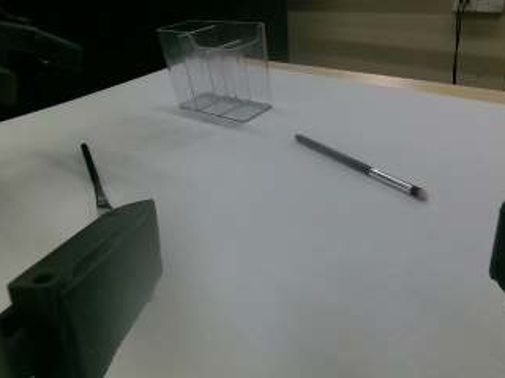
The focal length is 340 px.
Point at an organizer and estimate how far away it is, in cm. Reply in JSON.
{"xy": [216, 71], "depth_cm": 38.6}
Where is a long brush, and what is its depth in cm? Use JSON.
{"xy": [359, 166], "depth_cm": 30.1}
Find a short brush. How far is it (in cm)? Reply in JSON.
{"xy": [93, 178], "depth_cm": 31.8}
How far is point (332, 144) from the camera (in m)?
0.346
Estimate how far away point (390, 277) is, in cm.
20.4
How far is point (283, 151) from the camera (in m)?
0.343
